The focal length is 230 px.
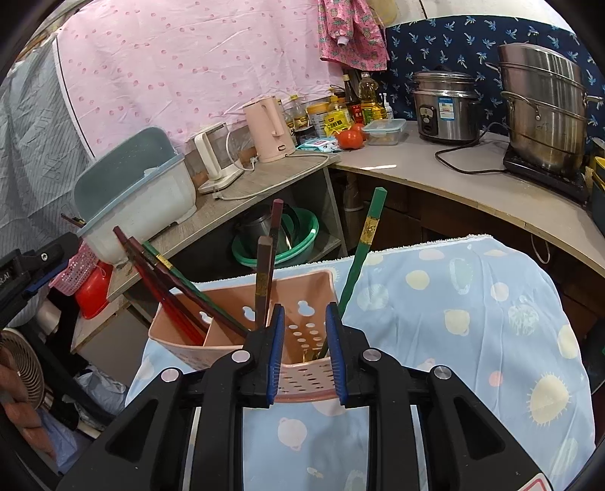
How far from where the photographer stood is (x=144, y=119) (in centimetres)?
58.9

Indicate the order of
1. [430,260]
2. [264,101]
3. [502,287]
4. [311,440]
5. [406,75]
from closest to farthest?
[311,440] < [502,287] < [430,260] < [264,101] < [406,75]

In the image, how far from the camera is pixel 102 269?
0.587 metres

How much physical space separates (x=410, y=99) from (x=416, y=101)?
0.400 meters

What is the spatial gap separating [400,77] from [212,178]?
3.251 ft

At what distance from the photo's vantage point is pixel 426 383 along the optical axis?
65 mm

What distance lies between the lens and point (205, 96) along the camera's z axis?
2.272 ft

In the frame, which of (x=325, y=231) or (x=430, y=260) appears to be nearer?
(x=430, y=260)

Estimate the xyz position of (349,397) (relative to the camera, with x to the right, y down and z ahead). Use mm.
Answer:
(14, 46, 64)

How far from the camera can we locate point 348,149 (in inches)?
31.16

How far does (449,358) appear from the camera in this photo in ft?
0.708

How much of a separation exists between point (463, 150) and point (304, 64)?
826 millimetres

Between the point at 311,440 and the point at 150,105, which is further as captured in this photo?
the point at 150,105

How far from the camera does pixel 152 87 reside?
544mm

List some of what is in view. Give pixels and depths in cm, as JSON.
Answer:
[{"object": "green chopstick", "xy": [363, 249], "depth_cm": 16.3}, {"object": "gold spoon", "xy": [307, 355], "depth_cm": 27.4}]

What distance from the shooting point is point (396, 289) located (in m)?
0.305

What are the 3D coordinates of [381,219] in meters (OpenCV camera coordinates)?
(0.300, -0.135, 0.875)

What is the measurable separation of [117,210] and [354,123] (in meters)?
0.938
